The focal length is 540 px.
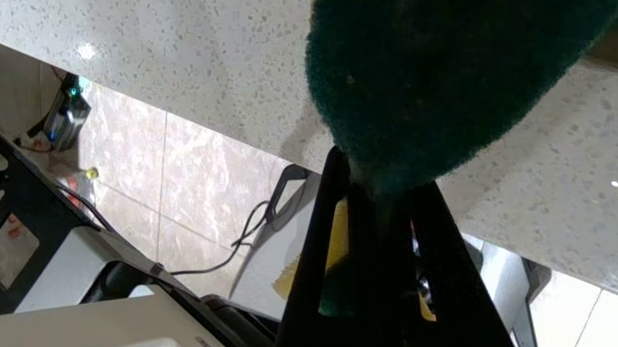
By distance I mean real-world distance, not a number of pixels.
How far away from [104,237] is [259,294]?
0.750 metres

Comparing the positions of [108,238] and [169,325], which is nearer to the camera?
[169,325]

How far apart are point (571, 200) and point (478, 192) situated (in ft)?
0.146

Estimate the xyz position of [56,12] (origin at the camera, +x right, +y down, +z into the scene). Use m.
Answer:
(-0.196, -0.125, 0.423)

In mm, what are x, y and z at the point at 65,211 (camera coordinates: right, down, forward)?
(-233, 37, 523)

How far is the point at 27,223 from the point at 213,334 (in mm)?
218

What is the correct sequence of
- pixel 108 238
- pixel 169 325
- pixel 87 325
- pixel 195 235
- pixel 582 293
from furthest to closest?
1. pixel 195 235
2. pixel 582 293
3. pixel 108 238
4. pixel 169 325
5. pixel 87 325

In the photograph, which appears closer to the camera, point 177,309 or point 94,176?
point 177,309

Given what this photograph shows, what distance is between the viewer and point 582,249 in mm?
256

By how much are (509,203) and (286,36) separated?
15.4 centimetres

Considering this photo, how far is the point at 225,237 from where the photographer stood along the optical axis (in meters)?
1.584

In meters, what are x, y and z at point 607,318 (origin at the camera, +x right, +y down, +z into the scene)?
(0.616, 0.299, 1.087)

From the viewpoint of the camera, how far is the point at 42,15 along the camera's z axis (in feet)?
1.418

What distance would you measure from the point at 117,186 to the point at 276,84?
157.6 cm

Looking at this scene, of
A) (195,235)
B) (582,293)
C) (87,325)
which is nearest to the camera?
(87,325)

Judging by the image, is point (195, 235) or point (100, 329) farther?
point (195, 235)

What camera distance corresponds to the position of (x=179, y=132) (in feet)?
5.186

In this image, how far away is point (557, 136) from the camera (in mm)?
249

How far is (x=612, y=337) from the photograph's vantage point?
42.80 inches

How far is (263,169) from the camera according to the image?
1454mm

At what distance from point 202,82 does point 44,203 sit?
0.270 metres

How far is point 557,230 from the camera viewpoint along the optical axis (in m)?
0.260

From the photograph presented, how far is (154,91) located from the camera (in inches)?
15.24
